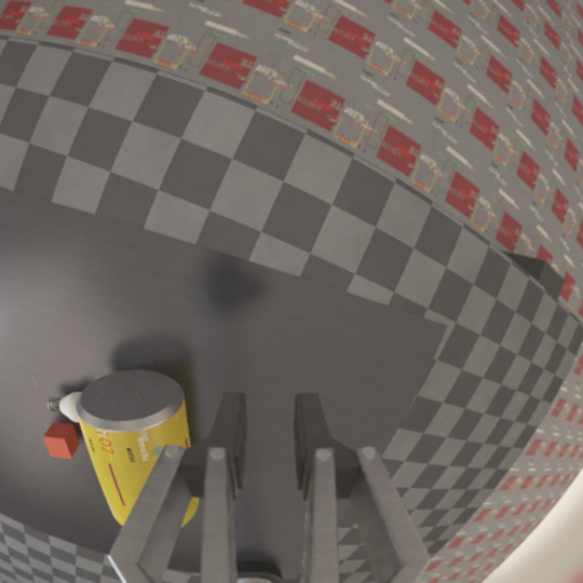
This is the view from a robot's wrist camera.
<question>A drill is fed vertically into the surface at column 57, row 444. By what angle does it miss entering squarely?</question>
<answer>1 deg</answer>
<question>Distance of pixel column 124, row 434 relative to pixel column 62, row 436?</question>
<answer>4.4in</answer>
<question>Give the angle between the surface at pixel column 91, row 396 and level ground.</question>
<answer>90 deg</answer>
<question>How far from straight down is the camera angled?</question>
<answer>18 deg</answer>
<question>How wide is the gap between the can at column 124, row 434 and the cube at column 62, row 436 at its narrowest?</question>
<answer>1.4in</answer>
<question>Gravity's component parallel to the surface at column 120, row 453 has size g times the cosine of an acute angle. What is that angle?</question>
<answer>89 deg</answer>
